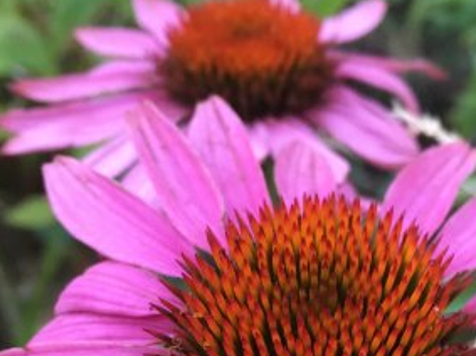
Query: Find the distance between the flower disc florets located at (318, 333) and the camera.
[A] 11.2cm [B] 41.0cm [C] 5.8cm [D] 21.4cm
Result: D
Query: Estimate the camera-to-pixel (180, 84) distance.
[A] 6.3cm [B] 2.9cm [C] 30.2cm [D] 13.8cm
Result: C
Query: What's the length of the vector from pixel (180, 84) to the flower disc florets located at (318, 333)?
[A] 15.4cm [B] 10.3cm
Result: B
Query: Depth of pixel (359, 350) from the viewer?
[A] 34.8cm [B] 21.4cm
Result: B
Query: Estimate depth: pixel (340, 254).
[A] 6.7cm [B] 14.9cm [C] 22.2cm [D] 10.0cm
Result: C
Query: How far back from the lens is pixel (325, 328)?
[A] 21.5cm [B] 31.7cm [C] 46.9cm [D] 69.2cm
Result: A
